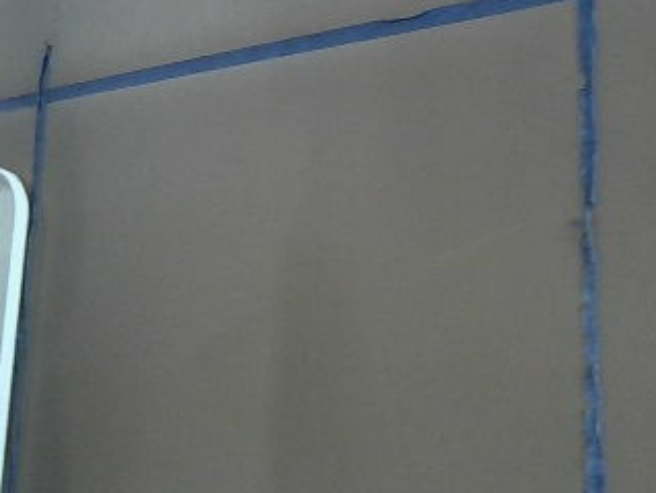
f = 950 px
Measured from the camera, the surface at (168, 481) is fifty-six centimetres away.
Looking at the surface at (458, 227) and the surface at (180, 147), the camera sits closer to the surface at (458, 227).
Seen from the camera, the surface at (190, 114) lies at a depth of fifty-eight centimetres.
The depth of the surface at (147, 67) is sixty-one centimetres.
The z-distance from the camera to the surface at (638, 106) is forty-one centimetres.
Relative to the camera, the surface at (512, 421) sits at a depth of forty-four centimetres.
